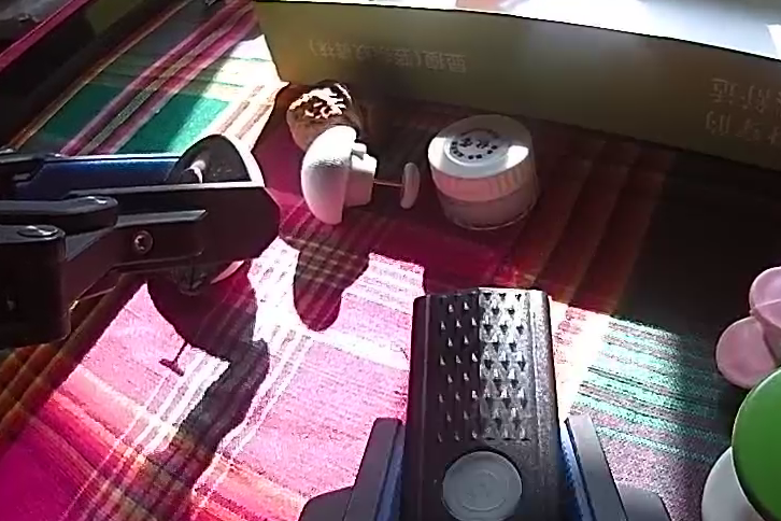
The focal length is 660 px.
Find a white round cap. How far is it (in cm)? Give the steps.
Position in the image: (482, 159)
Endpoints: (432, 179), (534, 162)
Size in the image = sqrt((534 - 432)^2 + (179 - 162)^2) = 103 px
Real size: about 2.6 cm
Distance from the camera = focal length * real size / size in the image = 660 * 2.6 / 103 = 16.7 cm
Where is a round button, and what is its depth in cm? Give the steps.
Position in the image: (482, 484)
Endpoints: (441, 488), (522, 488)
Size in the image = 522 - 441 = 81 px
Real size: about 1.3 cm
Distance from the camera = focal length * real size / size in the image = 660 * 1.3 / 81 = 10.6 cm
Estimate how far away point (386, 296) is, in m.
0.16
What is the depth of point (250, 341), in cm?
15.9
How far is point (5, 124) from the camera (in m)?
0.26
